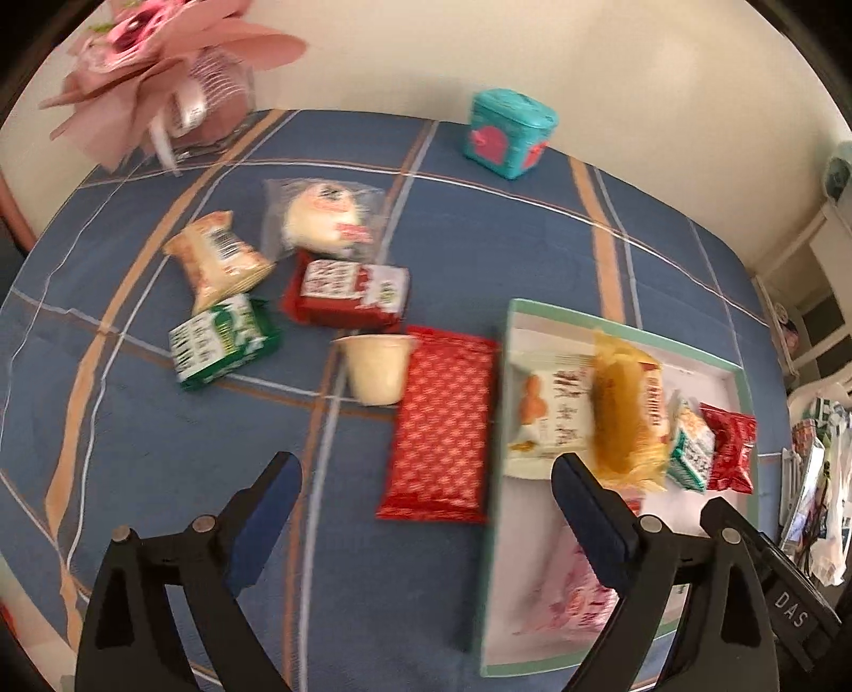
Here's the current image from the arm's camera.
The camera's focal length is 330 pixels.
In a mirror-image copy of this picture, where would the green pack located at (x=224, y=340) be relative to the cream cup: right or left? right
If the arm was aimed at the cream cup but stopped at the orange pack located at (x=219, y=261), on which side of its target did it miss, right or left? left
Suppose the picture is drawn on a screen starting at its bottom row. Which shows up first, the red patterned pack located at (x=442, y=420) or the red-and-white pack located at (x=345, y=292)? the red patterned pack
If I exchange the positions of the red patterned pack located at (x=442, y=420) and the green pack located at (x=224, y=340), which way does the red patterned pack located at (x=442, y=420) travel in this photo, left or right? left
